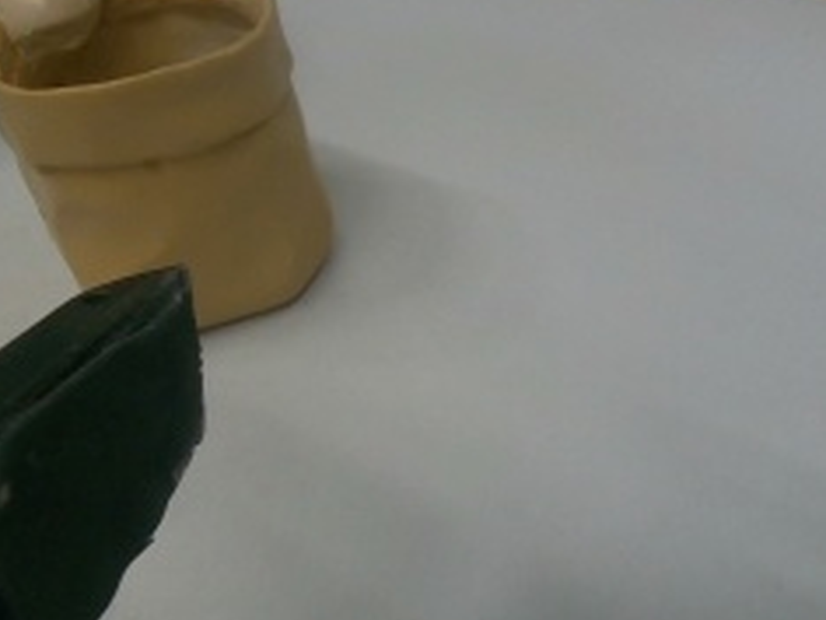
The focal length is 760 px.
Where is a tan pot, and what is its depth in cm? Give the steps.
Position in the image: (152, 120)
Opposite edges: (29, 183), (298, 106)
Size in pixels = sqrt((298 - 29)**2 + (183 - 106)**2) = 280 px
Real size ~ 6.3 cm
Depth = focal length * real size / size in pixels = 760 * 6.3 / 280 = 17.1 cm
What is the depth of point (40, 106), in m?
0.15
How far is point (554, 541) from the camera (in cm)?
15.8
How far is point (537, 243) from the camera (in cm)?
23.0
